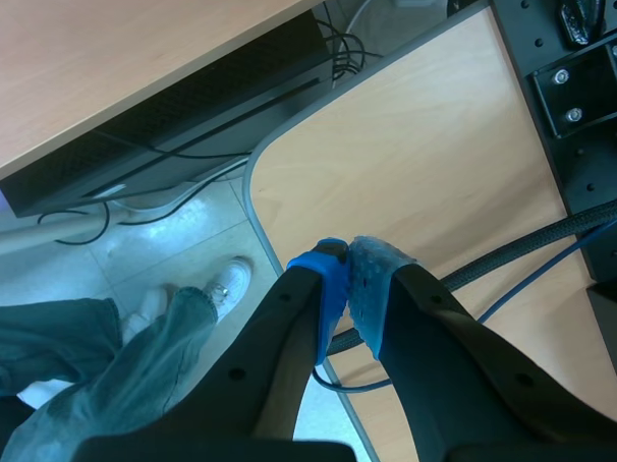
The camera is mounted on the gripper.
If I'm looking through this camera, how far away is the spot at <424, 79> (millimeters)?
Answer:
about 320 millimeters
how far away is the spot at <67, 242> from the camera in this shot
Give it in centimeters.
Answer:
about 114.3 centimeters
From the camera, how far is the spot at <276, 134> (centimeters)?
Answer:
about 33.5 centimeters
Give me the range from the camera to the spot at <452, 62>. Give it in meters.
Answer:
about 0.317 meters
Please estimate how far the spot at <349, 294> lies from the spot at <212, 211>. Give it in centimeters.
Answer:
about 102.9 centimeters
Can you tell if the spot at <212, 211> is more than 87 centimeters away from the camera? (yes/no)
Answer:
yes
